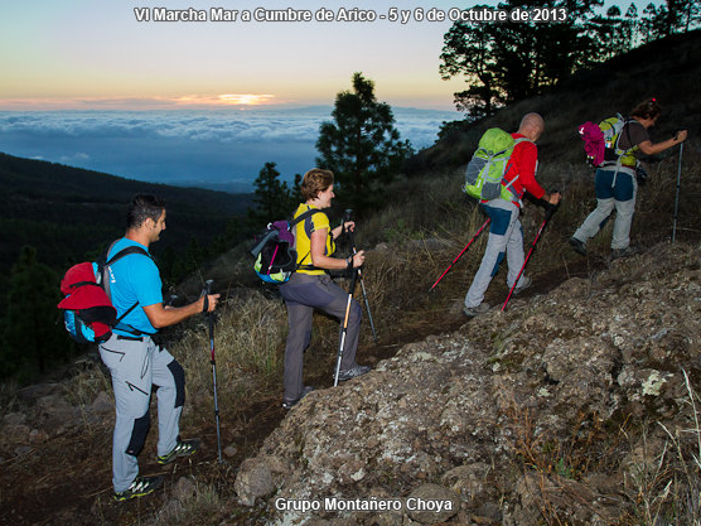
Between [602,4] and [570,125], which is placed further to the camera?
[602,4]

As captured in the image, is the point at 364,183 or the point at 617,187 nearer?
the point at 617,187

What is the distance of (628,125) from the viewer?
5592 millimetres

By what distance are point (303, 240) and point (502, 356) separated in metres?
1.68

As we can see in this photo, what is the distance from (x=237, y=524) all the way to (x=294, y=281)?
1.71 meters

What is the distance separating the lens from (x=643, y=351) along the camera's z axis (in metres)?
3.21

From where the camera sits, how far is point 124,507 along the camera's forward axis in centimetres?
344

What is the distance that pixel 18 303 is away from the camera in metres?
38.7

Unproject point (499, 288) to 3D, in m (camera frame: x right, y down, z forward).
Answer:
(1.83, 0.31, 6.26)

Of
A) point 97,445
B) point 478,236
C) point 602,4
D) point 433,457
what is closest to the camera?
point 433,457

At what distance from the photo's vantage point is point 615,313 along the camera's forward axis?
3646 mm

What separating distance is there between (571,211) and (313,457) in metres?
6.22

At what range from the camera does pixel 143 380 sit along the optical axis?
3419 mm

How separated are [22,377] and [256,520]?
31818 millimetres

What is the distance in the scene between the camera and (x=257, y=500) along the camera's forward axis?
10.0 feet

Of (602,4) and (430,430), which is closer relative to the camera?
(430,430)

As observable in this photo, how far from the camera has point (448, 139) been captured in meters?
29.4

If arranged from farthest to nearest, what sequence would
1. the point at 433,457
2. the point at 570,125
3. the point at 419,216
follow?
the point at 570,125 → the point at 419,216 → the point at 433,457

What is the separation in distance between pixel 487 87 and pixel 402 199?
17.9 meters

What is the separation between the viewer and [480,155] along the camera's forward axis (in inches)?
196

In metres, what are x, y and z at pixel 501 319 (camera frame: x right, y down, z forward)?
(1.29, 0.48, 4.36)

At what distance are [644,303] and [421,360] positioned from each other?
5.39 ft

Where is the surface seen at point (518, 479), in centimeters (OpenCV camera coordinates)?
(82, 106, 250)
